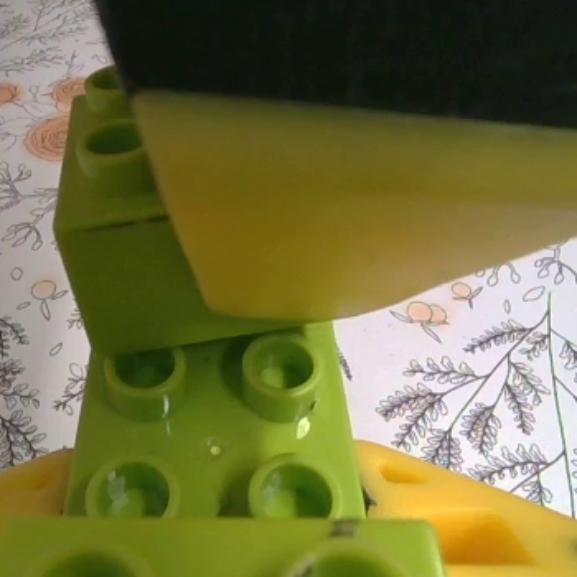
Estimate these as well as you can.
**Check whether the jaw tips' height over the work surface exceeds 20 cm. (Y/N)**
N.

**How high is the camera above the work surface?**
17.1 cm.

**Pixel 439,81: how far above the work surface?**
15.4 cm.

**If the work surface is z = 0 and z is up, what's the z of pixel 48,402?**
0.0 cm.

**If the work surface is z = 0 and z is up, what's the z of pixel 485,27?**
15.7 cm.

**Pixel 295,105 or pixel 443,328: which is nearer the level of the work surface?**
Pixel 443,328.

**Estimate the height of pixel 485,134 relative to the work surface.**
15.1 cm.

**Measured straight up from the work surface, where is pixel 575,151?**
15.0 cm.

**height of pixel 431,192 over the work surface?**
14.7 cm.

